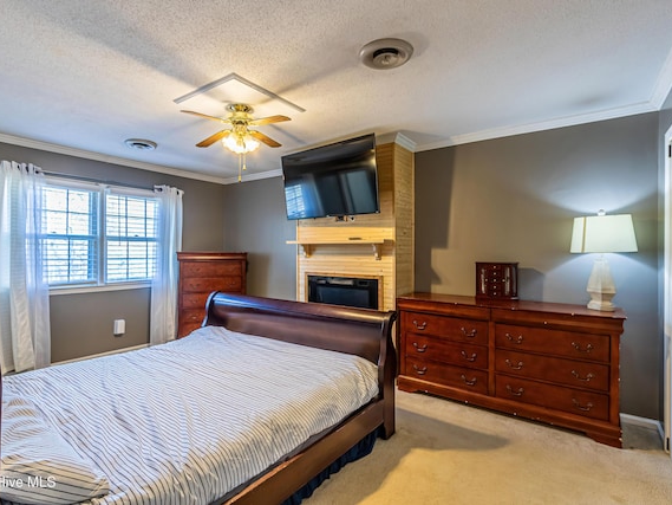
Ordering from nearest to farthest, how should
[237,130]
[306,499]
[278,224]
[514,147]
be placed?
[306,499] → [237,130] → [514,147] → [278,224]

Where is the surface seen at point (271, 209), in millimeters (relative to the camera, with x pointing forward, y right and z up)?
(5245, -945, 616)

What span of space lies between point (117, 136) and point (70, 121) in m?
0.47

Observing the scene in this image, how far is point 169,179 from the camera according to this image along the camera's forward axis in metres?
5.04

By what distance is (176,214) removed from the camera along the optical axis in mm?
4974

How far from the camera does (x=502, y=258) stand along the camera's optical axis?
3502mm

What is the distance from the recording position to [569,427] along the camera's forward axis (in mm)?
2734

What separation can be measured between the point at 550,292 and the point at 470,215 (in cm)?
99

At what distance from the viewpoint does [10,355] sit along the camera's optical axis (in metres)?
3.56

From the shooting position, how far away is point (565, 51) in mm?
2128

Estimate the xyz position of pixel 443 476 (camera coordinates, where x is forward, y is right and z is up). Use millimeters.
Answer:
(2203, 642, -1339)

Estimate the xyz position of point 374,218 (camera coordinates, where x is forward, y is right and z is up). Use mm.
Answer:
(3851, 407, 362)

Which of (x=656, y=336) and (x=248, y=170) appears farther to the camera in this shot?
(x=248, y=170)

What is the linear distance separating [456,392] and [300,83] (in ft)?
9.15

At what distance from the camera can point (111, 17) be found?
1.78 meters

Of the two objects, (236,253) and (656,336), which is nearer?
(656,336)

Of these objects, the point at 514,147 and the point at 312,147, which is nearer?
the point at 514,147

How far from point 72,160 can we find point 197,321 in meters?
2.39

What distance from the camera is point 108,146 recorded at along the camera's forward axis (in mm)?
3945

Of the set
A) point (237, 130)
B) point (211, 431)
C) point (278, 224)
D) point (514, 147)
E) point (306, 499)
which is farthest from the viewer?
point (278, 224)

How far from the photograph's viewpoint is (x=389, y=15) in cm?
180

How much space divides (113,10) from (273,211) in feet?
11.6

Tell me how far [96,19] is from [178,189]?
11.3 feet
